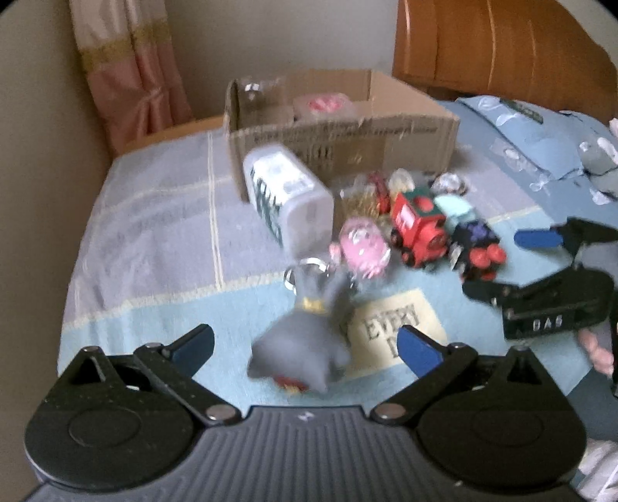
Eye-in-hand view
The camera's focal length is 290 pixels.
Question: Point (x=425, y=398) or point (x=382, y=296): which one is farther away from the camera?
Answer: point (x=382, y=296)

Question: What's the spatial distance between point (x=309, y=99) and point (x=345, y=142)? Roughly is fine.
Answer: approx. 12 cm

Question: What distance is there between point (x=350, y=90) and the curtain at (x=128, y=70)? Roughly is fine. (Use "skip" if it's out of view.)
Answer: approx. 50 cm

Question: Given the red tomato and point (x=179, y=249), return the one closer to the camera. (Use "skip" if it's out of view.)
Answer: skip

